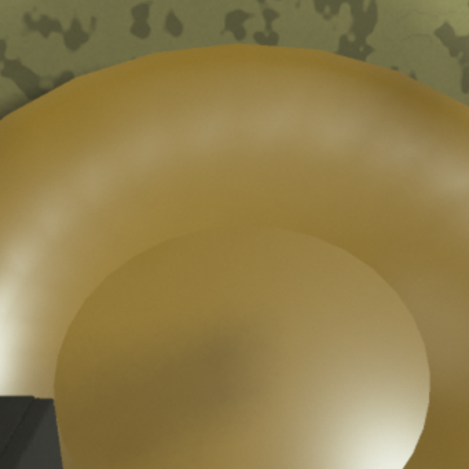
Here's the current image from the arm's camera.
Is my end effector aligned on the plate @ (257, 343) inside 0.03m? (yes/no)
Yes
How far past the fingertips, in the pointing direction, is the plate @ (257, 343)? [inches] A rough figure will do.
About 2in.
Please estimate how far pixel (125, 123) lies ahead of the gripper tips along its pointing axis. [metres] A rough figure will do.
Estimated 0.04m.
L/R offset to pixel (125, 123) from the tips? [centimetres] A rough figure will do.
Around 3cm left.
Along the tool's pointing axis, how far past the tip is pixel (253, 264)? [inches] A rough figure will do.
Looks like 2in.
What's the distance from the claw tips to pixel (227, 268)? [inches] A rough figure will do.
Estimated at 2in.
